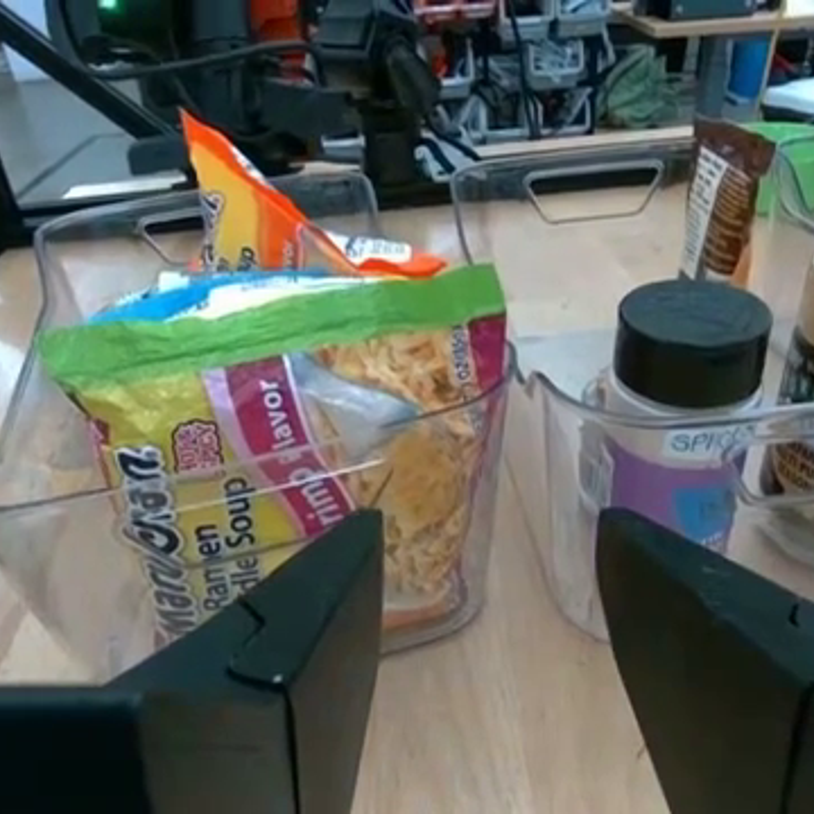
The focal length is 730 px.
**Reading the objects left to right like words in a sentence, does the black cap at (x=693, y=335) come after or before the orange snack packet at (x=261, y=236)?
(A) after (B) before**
A

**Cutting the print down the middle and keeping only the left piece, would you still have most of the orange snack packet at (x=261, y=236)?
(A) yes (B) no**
A

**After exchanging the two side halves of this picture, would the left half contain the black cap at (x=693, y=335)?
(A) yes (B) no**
A

